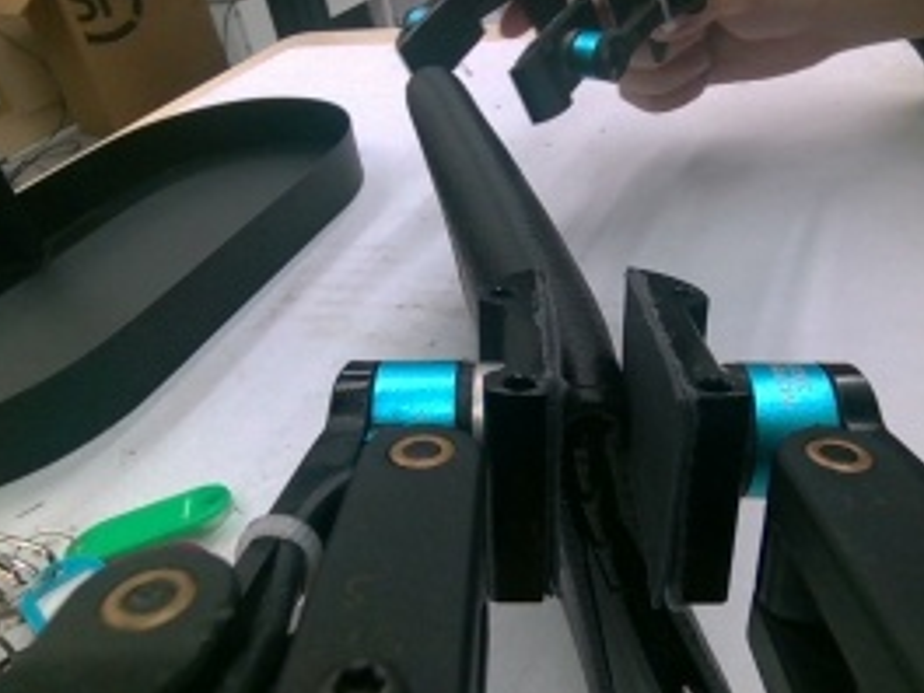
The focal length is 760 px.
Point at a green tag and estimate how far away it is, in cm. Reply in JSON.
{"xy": [180, 516], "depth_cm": 22.5}
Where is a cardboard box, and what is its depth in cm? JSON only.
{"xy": [113, 5], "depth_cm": 229.2}
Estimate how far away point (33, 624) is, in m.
0.20
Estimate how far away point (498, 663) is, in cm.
18.2
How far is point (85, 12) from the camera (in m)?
2.25
